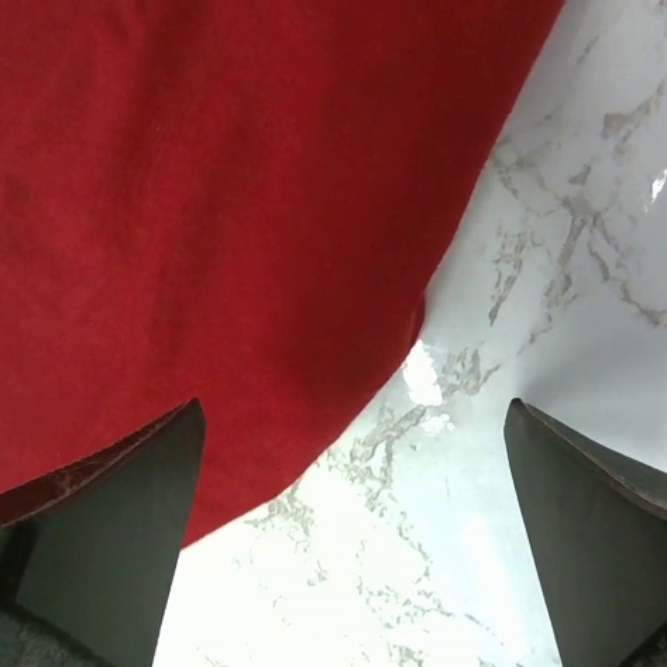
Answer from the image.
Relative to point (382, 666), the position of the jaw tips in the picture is higher.
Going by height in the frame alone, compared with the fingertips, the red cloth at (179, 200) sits higher.
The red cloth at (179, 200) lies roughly 7.9 cm from the fingertips.
